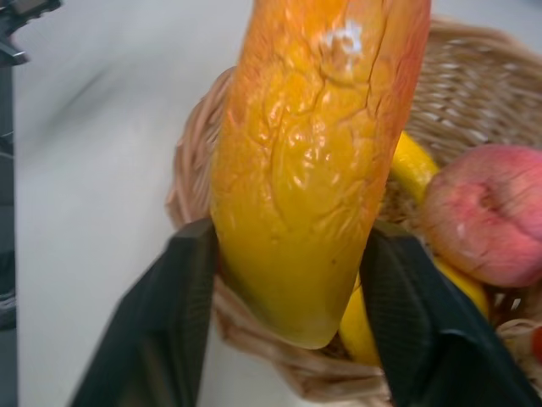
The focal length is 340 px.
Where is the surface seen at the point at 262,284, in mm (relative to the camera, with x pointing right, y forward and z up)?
(-1, 79, -19)

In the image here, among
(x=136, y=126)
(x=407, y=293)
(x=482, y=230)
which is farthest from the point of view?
(x=136, y=126)

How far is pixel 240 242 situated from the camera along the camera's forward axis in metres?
0.077

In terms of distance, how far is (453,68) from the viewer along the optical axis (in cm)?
20.3

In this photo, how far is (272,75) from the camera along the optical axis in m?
0.067

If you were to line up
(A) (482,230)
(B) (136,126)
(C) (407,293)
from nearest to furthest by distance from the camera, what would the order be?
(C) (407,293) < (A) (482,230) < (B) (136,126)

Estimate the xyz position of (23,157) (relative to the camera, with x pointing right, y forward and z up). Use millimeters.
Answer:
(-230, 312, 43)

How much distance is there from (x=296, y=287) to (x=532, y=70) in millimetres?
184

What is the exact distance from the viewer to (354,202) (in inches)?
2.74

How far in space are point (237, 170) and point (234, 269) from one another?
0.082 ft

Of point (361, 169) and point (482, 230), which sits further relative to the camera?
point (482, 230)

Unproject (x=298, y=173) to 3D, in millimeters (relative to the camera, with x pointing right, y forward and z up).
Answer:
(6, 67, 6)

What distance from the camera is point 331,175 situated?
67mm

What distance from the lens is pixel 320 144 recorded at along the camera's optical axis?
0.218 feet

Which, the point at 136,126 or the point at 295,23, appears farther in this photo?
the point at 136,126

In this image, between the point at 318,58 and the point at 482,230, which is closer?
the point at 318,58

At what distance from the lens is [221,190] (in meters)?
0.078

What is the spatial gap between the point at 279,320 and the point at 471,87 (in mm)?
199

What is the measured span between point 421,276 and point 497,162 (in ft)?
0.362

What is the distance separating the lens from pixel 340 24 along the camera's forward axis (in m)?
0.064

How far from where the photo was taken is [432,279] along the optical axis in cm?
6.4

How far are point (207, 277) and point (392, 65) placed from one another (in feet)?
0.197

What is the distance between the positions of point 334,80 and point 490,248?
11.0 centimetres
